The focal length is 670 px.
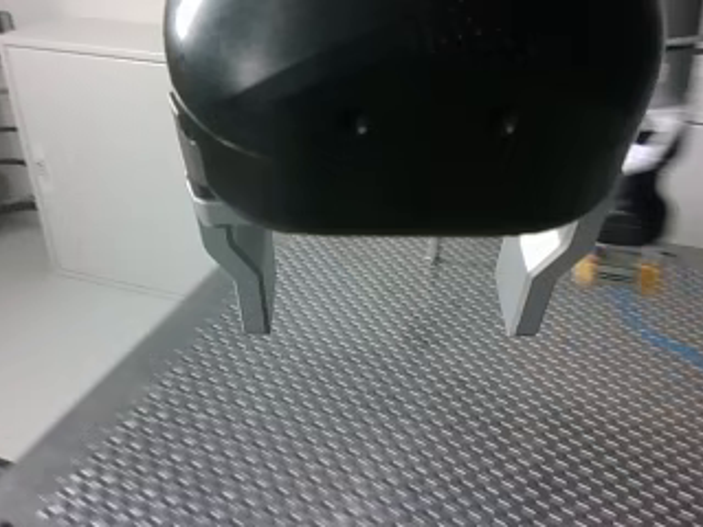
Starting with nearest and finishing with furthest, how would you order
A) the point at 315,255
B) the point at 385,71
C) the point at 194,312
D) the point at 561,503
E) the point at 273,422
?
the point at 385,71
the point at 561,503
the point at 273,422
the point at 194,312
the point at 315,255

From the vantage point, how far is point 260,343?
703 millimetres

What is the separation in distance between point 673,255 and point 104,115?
1.360 meters

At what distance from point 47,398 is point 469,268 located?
121.9cm

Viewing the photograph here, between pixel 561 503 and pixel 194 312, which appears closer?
pixel 561 503

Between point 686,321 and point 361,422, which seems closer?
point 361,422

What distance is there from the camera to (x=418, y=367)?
678 mm

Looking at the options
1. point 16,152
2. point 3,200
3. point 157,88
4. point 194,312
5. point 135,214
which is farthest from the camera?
point 3,200

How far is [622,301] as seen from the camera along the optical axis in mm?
792

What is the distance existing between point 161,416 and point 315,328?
19.4cm

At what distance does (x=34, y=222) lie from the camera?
2.336 metres

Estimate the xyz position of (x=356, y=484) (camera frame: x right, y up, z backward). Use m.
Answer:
(0.005, -0.183, -0.548)

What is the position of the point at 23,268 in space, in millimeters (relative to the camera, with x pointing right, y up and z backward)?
(-1034, -18, -2094)

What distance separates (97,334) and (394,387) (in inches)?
54.50

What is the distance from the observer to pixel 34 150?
181.3 cm

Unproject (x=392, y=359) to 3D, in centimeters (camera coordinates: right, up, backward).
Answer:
(4.2, -9.9, -68.9)

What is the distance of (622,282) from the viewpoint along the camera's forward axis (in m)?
0.831

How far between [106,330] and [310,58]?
1.900m

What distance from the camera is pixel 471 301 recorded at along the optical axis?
783 mm

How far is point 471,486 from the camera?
21.69 inches

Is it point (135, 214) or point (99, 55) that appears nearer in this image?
point (99, 55)

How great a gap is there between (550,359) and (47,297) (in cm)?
168.5

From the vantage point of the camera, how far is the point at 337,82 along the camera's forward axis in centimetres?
7.6
